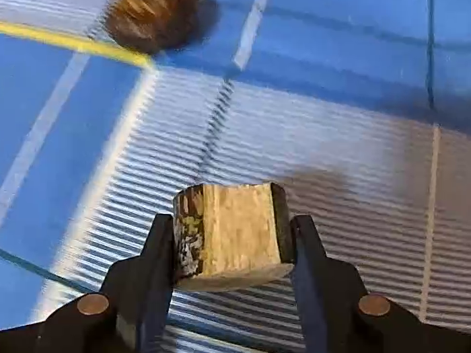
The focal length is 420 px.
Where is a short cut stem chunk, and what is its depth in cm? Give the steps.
Pixel: (231, 238)
Edges: (174, 238), (292, 235)
Apparent span = sqrt((292 - 174)^2 + (238 - 235)^2) = 118 px
True span: about 3.2 cm
Distance = focal length * true span / apparent span = 420 * 3.2 / 118 = 11.4 cm
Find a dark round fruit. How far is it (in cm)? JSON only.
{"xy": [150, 16], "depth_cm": 18.5}
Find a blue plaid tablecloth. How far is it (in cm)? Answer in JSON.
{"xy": [376, 118], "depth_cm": 17.5}
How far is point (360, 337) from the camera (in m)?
0.07
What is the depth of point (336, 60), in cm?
19.3
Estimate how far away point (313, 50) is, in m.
0.20
